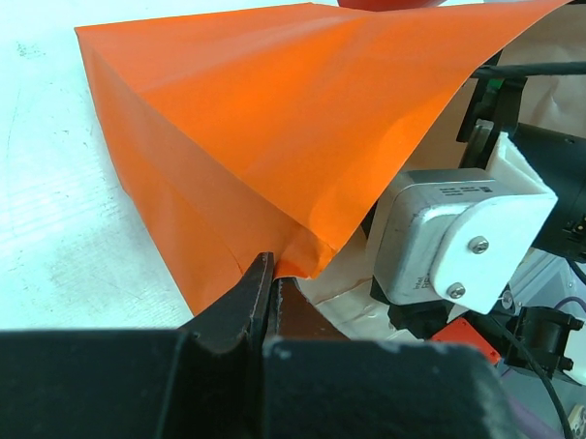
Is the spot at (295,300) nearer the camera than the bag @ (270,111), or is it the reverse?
spot at (295,300)
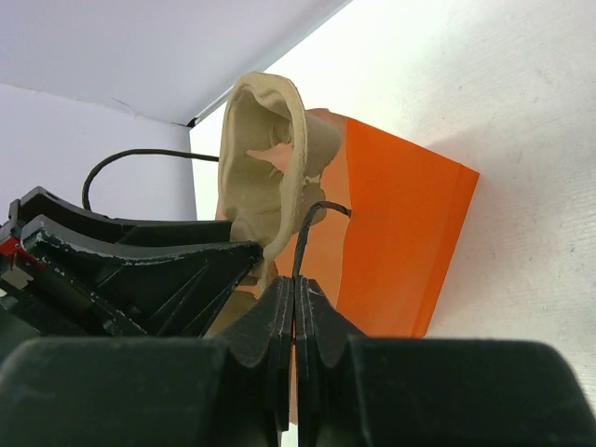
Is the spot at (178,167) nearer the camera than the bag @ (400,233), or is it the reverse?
bag @ (400,233)
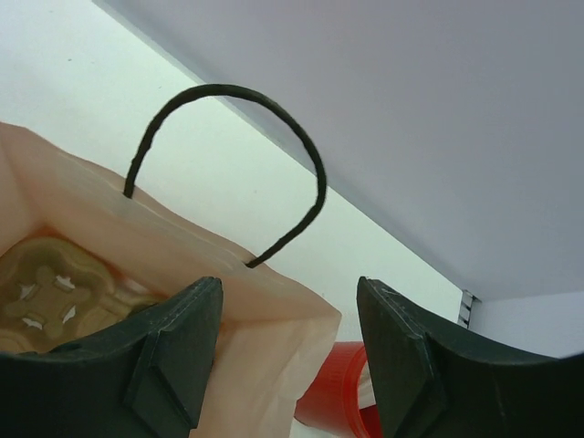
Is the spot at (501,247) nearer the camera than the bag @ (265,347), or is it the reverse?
bag @ (265,347)
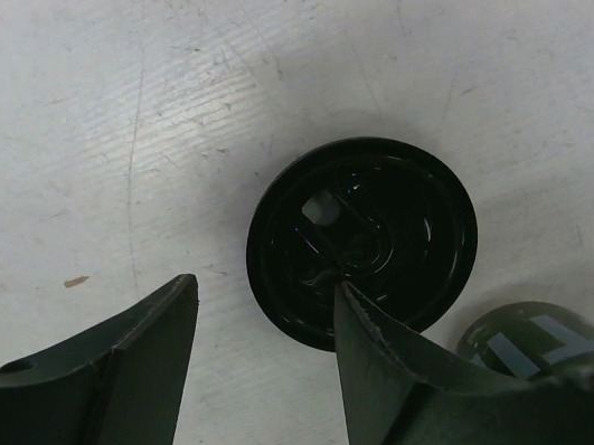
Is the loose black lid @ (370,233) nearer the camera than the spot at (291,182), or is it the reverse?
spot at (291,182)
